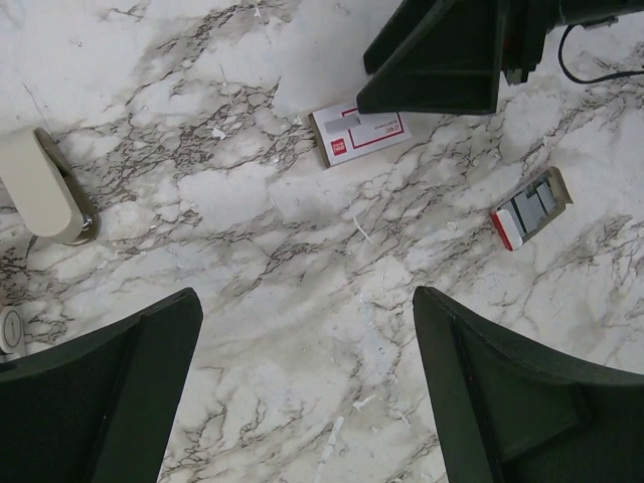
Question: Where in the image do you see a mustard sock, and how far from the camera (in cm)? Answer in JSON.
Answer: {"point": null, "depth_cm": null}

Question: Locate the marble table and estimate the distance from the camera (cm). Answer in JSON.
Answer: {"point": [251, 212], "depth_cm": 26.8}

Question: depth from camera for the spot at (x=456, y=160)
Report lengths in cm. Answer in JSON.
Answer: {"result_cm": 31.7}

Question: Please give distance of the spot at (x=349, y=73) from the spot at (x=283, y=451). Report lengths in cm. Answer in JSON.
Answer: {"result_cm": 27.8}

